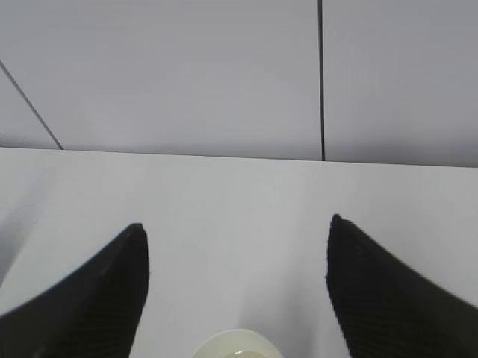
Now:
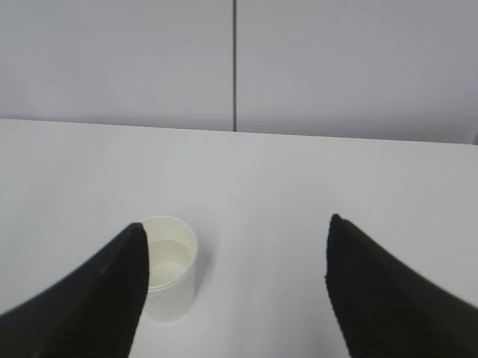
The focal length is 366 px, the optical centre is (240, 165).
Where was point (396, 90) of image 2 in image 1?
out of view
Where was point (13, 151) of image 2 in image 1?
[97, 186]
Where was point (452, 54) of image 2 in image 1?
out of view
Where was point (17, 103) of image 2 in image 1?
[99, 130]
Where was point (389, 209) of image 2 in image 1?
out of view
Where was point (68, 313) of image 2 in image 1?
on the gripper
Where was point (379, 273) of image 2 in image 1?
on the gripper
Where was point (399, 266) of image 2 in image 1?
on the gripper
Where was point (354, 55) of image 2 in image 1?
out of view
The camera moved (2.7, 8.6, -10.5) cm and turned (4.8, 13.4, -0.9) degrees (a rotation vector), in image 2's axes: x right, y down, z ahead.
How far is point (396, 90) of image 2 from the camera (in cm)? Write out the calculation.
Same point in image 1: out of view, so can't triangulate
Estimated depth: about 53.3 cm
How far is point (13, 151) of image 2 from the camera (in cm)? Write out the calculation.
Same point in image 1: (97, 186)
Lens distortion: small
Without the rotation = (97, 186) rotated by (-4.8, -13.4, 0.9) degrees = (-16, 219)
Disparity in y = 219 - 151 = 68 px
Pixels from centre = 219 - 165 = 54 px
Depth = (focal length * move down - pixels from centre * move ahead) / disparity = (366 * 8.6 - 54 * (-10.5)) / 68 = (3147.6 - (-567)) / 68 = 3714.6 / 68 = 54.6 cm
